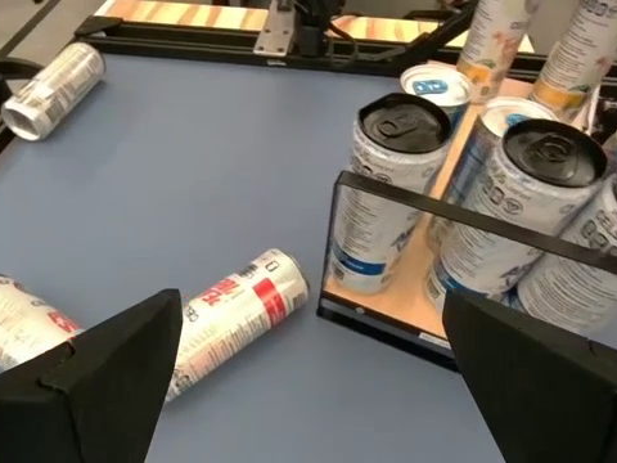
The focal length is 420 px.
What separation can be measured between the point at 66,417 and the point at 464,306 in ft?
0.27

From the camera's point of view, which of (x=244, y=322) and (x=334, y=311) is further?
(x=334, y=311)

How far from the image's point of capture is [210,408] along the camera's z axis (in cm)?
32.8

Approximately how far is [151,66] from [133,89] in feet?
0.23

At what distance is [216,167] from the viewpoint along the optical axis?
20.03 inches

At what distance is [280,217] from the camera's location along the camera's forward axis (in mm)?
464

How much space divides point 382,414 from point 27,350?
0.915 ft

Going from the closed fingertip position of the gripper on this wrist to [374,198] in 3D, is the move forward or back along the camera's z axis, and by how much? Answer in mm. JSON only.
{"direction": "forward", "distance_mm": 154}

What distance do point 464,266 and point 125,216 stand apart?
0.35 metres

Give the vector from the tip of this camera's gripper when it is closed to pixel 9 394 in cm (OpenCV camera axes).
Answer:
(-4.2, 0.2, -5.7)

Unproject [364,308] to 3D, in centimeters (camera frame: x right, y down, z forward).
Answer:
(4.7, 6.5, 35.8)

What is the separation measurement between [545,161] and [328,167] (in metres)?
0.31

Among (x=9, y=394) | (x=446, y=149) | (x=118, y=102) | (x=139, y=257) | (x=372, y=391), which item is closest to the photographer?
(x=9, y=394)

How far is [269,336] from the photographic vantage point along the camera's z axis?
37.2 cm

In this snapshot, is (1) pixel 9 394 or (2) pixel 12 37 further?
(2) pixel 12 37

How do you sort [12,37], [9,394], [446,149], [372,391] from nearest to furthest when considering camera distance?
[9,394], [446,149], [372,391], [12,37]

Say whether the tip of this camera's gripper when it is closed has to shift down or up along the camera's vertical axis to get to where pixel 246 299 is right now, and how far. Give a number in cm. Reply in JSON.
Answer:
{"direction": "down", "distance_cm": 3.5}

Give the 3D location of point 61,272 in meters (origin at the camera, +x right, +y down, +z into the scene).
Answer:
(-0.249, 0.041, 0.398)

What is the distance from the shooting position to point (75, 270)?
15.76 inches

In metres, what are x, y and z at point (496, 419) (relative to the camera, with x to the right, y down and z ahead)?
(0.039, 0.039, 0.089)

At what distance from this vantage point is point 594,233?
0.23 metres

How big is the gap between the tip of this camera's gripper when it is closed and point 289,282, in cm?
24.6

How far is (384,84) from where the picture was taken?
2.139ft

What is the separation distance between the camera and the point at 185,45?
66.3cm

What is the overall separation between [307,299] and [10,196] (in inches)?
14.62

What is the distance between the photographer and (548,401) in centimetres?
7.5

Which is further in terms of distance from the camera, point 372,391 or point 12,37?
point 12,37
